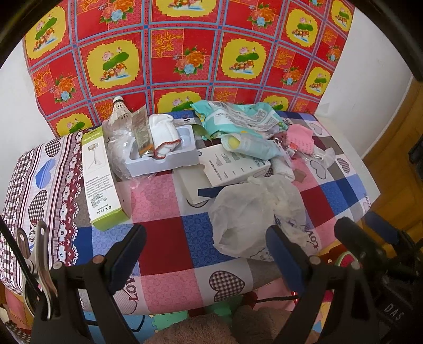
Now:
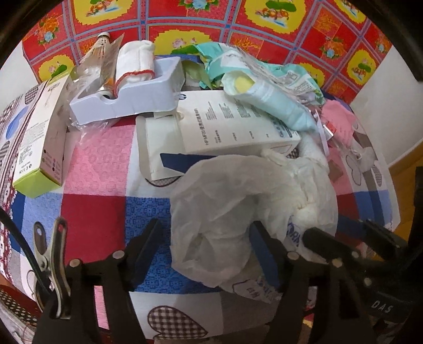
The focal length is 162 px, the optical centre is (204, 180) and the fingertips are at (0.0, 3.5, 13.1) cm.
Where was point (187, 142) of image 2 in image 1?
[211, 181]
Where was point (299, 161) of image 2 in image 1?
[272, 177]
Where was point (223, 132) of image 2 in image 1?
[227, 171]
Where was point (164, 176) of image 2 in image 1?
[200, 201]
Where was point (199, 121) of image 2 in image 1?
[214, 168]
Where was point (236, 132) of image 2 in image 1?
[234, 170]
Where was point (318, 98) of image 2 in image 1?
[281, 128]
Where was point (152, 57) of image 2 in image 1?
[175, 128]
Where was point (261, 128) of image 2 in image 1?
[247, 164]
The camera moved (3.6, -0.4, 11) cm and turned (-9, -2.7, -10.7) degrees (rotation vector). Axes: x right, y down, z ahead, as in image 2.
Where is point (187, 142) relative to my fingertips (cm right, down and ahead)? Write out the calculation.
In image 1: (211, 181)
Lens distortion: small
Corrected for the turn = (211, 181) rotated by (9, 2.7, 10.7) degrees = (221, 158)
Shift in x = 221 − 187 = 34 px
Pixels from centre = 221 − 204 = 17 px
Depth = (focal length × move right − pixels from centre × move ahead) ÷ shift = (162 × 3.6 − 17 × 11) ÷ 34 = (583.2 − 187) ÷ 34 = 396.2 ÷ 34 = 11.7 cm
Right of the camera = (x − centre x) × depth ÷ focal length = (187 − 204) × 11.7 ÷ 162 = -1.2 cm
Down from the camera = (y − centre y) × depth ÷ focal length = (142 − 180) × 11.7 ÷ 162 = -2.7 cm
Offset = (right, down, depth) − fingertips = (-1.2, -2.7, 11.7) − (0.0, 3.5, 13.1) = (-1.2, -6.2, -1.4) cm
Is that point where the fingertips would close? no
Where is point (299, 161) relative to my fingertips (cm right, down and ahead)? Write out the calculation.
In image 1: (272, 177)
Lens distortion: too large to triangulate
Depth ≈ 12.2 cm
Right of the camera ≈ 8.2 cm
Down from the camera ≈ -1.6 cm
Offset = (right, down, depth) − fingertips = (8.2, -1.6, 12.2) − (0.0, 3.5, 13.1) = (8.2, -5.1, -0.9) cm
Is that point where the fingertips would close? no
